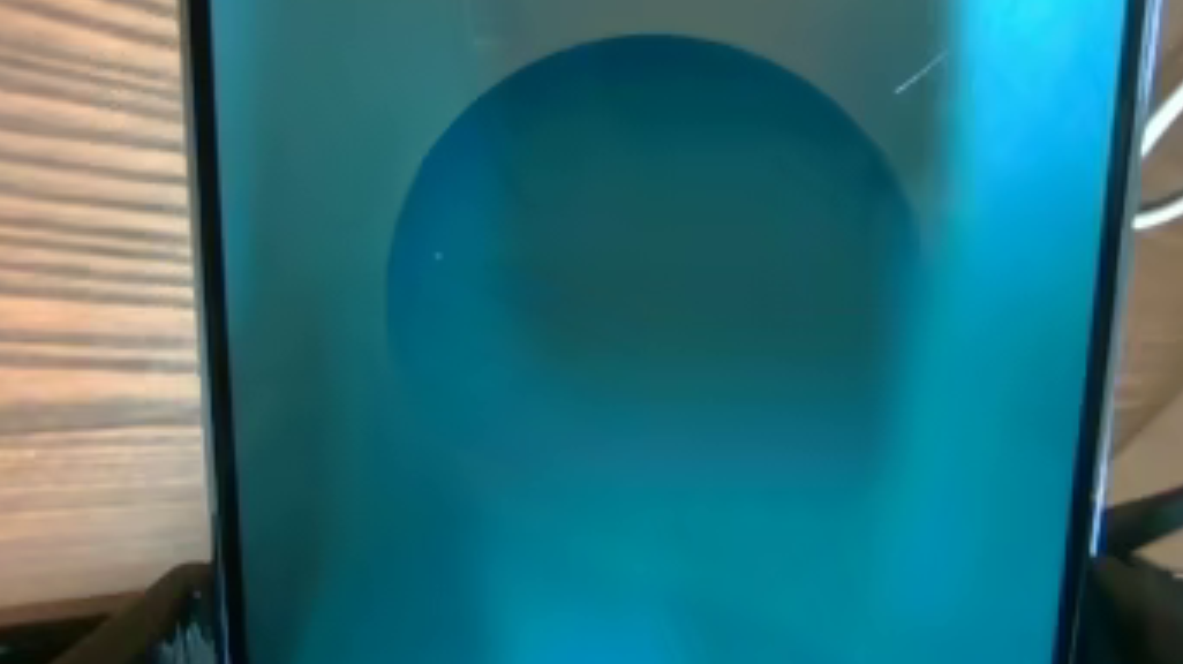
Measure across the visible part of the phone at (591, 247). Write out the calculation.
Physical span ≈ 6.9 cm
Opposite edges: (197, 243), (1121, 253)
Span in pixels = √((1121 − 197)² + (253 − 243)²) = 924 px
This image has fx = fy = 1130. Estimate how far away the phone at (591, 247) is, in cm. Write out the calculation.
Distance from the camera = focal length × physical span / span in pixels = 1130 × 6.9 / 924 = 8.4 cm
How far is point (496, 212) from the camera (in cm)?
8.3
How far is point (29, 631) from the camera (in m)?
0.334
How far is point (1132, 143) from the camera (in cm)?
8.1
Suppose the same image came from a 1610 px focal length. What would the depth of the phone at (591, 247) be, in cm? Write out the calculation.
Distance from the camera = focal length × physical span / span in pixels = 1610 × 6.9 / 924 = 12.0 cm
